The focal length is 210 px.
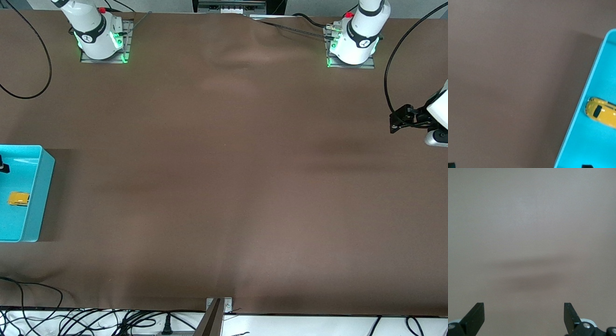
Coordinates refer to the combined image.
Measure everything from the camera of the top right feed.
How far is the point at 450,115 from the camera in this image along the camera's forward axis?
51.9 cm

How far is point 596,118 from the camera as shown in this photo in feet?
1.409

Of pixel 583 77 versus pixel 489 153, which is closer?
pixel 583 77

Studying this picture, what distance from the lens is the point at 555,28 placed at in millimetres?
448

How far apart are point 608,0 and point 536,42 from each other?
0.537 feet

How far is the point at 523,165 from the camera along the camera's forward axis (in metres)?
0.506

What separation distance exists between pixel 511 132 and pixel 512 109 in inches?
2.22

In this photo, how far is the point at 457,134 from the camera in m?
0.523

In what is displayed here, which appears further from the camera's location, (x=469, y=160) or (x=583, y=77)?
(x=469, y=160)

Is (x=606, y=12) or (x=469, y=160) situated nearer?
(x=606, y=12)

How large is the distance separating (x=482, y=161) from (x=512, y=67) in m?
0.246

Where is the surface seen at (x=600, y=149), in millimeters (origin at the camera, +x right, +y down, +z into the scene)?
(153, 147, 468)

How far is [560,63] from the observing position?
0.457 metres

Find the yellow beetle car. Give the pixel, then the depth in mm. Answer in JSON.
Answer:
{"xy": [611, 115], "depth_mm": 420}

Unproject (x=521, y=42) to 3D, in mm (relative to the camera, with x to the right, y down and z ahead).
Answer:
(-23, -89, 464)

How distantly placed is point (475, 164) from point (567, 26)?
0.392m

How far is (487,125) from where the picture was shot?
50.6 centimetres

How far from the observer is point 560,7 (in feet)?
1.446
